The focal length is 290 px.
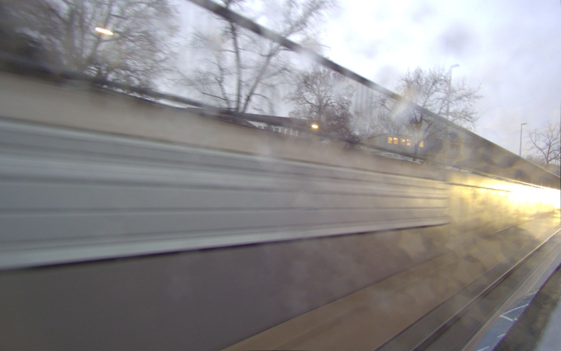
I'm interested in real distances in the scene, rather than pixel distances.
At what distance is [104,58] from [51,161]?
67cm

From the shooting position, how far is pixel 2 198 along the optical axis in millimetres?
1545

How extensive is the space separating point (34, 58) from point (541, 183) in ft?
58.2

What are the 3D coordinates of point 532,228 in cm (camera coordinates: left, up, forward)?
(-745, -157, 844)

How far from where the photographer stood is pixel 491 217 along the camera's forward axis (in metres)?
7.35

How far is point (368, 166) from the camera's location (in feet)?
71.8

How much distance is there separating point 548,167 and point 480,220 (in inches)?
447

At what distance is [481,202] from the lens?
6.76 meters

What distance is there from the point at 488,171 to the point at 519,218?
3323 mm

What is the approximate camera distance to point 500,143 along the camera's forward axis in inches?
329

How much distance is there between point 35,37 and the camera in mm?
1595

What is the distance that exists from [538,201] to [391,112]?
1131 inches

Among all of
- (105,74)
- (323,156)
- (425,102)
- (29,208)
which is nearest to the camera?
(29,208)

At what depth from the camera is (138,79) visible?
2035 mm

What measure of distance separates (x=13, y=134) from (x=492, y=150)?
32.5 ft

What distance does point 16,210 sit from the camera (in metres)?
1.58

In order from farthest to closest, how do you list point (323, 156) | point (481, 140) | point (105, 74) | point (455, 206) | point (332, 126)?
point (332, 126)
point (323, 156)
point (481, 140)
point (455, 206)
point (105, 74)

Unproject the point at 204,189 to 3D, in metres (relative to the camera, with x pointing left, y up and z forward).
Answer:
(0.58, -0.14, 2.33)

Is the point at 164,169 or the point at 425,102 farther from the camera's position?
the point at 425,102

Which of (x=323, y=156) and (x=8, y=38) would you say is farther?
(x=323, y=156)

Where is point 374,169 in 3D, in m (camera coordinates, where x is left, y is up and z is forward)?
(-7.46, 0.18, 22.12)

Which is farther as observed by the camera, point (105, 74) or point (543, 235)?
point (543, 235)

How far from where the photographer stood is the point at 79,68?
1.86m
